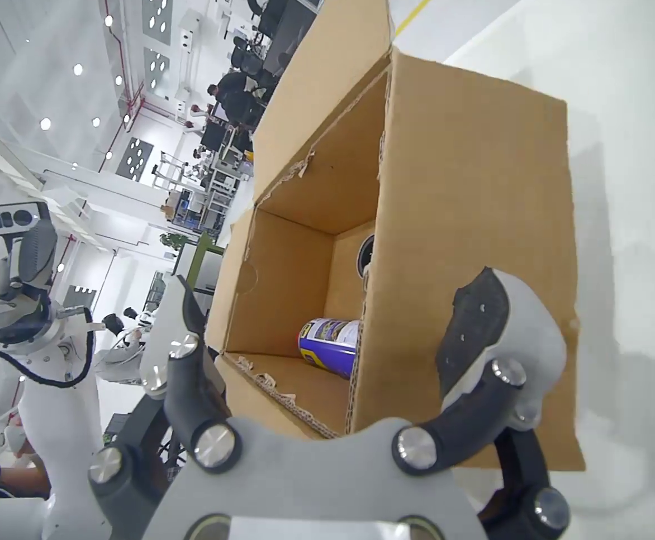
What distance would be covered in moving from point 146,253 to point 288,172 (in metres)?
6.66

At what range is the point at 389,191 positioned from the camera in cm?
14.0

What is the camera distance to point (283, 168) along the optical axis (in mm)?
321

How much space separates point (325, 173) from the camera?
1.004 feet

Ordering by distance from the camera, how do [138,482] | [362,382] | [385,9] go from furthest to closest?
[385,9] > [362,382] > [138,482]

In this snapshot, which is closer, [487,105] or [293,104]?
[487,105]

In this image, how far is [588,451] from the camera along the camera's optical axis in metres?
0.15

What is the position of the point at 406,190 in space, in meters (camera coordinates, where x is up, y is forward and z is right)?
(0.043, 0.141, 0.042)

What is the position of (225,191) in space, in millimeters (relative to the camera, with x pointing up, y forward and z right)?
(1671, 5669, -2228)

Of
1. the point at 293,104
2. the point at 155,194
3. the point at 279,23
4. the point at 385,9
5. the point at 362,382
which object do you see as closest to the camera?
the point at 362,382

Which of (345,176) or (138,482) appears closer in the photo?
(138,482)

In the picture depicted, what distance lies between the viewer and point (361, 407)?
0.412 ft

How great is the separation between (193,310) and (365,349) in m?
0.08

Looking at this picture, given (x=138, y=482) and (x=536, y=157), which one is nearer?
(x=138, y=482)

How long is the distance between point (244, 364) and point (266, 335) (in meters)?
0.11

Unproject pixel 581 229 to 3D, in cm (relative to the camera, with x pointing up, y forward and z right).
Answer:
(3.0, 18.3, 18.9)

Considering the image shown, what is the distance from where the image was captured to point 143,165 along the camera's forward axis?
18.172ft

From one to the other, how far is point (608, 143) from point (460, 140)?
0.14m

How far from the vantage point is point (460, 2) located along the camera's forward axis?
4.326 feet

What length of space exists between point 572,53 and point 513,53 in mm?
71

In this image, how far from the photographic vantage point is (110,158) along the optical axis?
5362mm

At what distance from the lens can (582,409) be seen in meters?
0.16

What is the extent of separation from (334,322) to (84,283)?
23.799 ft
